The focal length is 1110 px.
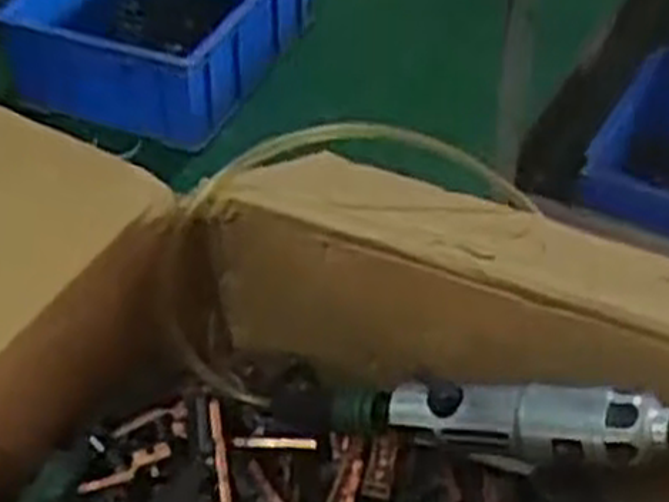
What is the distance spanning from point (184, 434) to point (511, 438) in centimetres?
21.2

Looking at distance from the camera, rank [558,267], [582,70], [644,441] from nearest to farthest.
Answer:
[644,441] → [558,267] → [582,70]

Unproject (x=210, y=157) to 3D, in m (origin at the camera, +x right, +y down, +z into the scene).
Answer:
(-0.176, -0.133, 1.590)

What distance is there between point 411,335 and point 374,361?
1.67 inches

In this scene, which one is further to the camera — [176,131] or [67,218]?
[176,131]

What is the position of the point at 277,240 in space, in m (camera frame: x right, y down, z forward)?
(-0.033, -0.006, 0.642)

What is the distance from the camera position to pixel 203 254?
0.675m

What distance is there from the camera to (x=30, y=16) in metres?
1.482

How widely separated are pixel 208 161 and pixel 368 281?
0.998 meters

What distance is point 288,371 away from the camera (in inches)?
27.62

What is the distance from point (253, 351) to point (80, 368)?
11.8cm

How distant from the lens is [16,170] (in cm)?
64.4

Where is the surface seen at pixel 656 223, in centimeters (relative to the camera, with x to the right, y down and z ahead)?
(34.9, -3.0, 119.3)

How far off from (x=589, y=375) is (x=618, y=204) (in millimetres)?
628

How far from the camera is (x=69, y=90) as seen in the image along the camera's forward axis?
5.209ft

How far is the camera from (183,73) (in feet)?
4.941

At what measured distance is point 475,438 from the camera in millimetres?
575

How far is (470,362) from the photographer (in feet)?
2.104

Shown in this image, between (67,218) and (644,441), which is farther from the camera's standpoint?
(67,218)

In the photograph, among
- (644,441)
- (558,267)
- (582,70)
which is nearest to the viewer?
(644,441)

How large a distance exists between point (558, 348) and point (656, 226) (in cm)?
64.0

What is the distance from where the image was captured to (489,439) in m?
0.573
